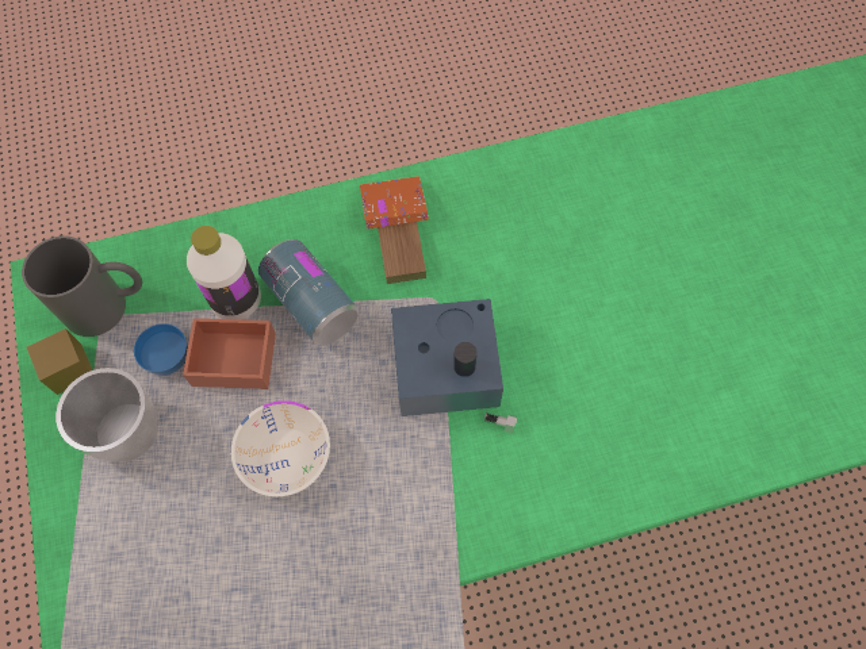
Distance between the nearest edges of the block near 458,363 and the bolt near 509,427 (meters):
0.007
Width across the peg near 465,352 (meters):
0.025
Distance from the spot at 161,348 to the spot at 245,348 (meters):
0.101
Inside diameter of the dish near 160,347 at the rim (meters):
0.060
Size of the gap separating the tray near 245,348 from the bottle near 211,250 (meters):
0.014
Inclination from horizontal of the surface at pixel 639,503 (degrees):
0
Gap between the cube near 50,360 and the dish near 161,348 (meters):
0.054
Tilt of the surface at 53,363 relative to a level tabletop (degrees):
0
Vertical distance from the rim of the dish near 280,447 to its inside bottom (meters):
0.035
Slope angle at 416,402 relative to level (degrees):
88
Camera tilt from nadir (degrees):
25
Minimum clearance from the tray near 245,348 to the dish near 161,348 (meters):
0.007
